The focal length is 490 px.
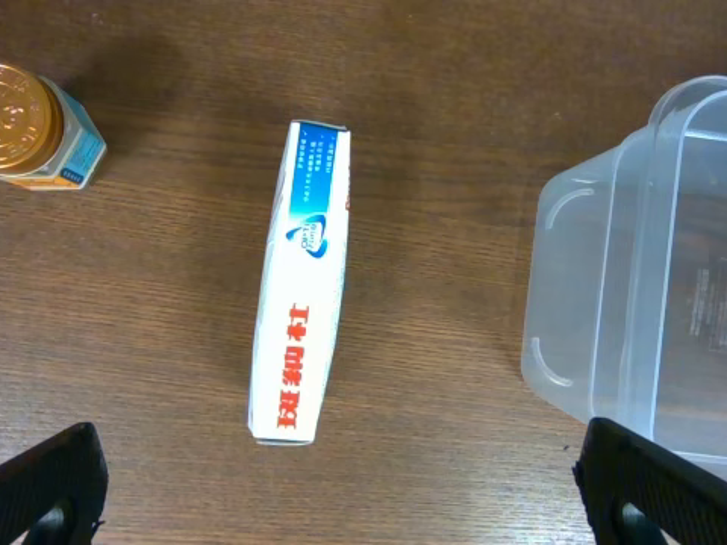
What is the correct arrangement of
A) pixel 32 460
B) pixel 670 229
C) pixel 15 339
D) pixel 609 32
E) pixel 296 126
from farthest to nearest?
1. pixel 609 32
2. pixel 15 339
3. pixel 296 126
4. pixel 670 229
5. pixel 32 460

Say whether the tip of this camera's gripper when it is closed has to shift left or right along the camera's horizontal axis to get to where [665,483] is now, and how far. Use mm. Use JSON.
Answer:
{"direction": "right", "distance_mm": 48}

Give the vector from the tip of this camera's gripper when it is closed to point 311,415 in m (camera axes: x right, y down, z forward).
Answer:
(-0.016, 0.020, 0.092)

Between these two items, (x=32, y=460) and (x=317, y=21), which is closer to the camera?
(x=32, y=460)

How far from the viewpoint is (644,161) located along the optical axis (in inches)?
6.18

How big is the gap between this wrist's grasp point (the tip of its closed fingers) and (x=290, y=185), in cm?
11.4

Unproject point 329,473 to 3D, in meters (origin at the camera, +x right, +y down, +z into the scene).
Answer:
(-0.017, 0.097, 0.236)

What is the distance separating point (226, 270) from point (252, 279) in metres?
0.013

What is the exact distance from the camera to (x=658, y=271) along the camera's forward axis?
148 millimetres

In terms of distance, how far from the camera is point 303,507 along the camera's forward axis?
234 mm

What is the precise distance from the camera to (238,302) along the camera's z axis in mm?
231

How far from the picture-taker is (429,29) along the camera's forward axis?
24.5 centimetres

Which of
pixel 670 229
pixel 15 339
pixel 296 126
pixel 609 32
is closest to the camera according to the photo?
pixel 670 229

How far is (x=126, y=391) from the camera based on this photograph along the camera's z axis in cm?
22.4

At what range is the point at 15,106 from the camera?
0.557ft

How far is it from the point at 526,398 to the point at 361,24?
7.99 inches

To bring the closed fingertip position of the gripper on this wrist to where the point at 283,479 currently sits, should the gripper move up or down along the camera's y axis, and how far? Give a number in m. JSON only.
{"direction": "down", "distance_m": 0.065}

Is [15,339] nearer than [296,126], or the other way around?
[296,126]

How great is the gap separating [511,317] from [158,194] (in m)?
0.181

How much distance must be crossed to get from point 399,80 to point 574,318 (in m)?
0.148

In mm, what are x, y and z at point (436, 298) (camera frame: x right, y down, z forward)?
(36, 13, 244)

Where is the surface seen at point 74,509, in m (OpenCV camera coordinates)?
(-0.050, 0.041, 0.083)

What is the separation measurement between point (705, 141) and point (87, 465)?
22.4cm

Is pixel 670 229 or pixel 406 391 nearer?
pixel 670 229

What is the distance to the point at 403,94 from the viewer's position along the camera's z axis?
0.797ft

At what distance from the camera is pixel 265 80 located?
0.768 feet

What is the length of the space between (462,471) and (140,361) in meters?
0.165
